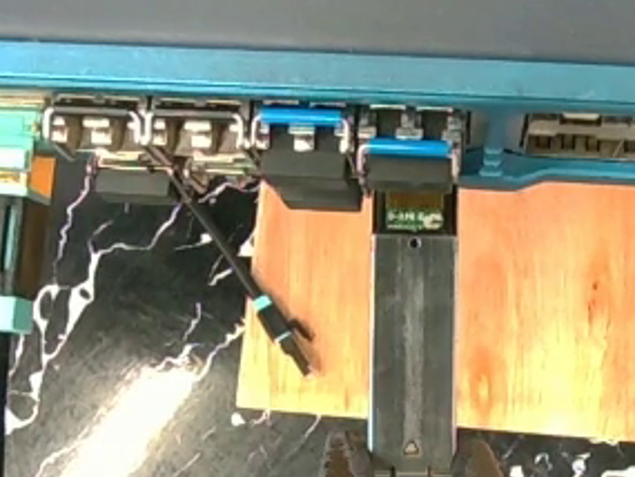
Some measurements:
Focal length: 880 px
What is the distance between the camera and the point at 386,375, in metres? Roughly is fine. 0.14 metres
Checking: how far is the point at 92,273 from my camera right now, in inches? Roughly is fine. 18 inches
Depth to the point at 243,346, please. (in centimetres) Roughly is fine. 42 centimetres
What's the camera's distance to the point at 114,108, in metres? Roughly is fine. 0.12 metres
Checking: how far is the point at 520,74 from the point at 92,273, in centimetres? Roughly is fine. 36 centimetres
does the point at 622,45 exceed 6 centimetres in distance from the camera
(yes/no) yes
